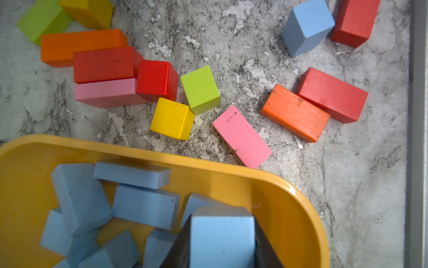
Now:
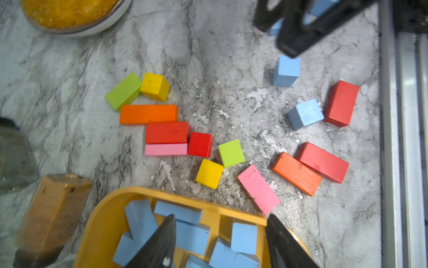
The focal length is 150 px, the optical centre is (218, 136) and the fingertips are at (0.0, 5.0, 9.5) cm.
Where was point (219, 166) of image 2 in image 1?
[182, 107]
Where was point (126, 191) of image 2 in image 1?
[34, 140]
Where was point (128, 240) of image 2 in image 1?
[57, 216]
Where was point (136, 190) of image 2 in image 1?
[49, 140]
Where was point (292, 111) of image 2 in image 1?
[288, 22]
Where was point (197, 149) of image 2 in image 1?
[150, 85]
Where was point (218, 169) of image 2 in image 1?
[181, 111]
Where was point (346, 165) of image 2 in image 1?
[363, 96]
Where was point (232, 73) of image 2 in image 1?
out of view
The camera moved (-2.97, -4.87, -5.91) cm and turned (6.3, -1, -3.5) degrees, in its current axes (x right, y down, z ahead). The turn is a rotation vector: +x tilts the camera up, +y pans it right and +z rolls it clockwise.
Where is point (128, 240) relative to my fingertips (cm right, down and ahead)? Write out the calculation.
Match in image 1: (57, 216)
Lens distortion: small
Corrected for the turn = (57, 216) rotated by (-6.3, 1, 3.5) degrees = (47, 226)
Disparity in x = 47 − 128 = -81 px
Pixels from centre = 47 − 218 = -171 px
Depth = (focal length × move right − pixels from centre × move ahead) / disparity = (150 × (-2.97) − (-171) × (-5.91)) / (-81) = (-445.5 − 1010.61) / (-81) = -1456.11 / (-81) = 18.0 cm
Right of the camera ≈ -10.8 cm
Down from the camera ≈ 11.7 cm
Offset = (right, down, depth) − fingertips = (-10.8, 11.7, 18.0) − (0.0, 5.0, 9.5) = (-10.8, 6.7, 8.5) cm
Between the fingers? no
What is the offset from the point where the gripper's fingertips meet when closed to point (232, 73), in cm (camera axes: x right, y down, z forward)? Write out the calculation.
Match in image 1: out of view, so can't triangulate
Depth by eye ≈ 24.7 cm
Right of the camera ≈ 2.3 cm
Down from the camera ≈ -9.7 cm
Offset = (right, down, depth) − fingertips = (2.3, -9.7, 24.7) − (0.0, 5.0, 9.5) = (2.3, -14.7, 15.2) cm
Between the fingers? no
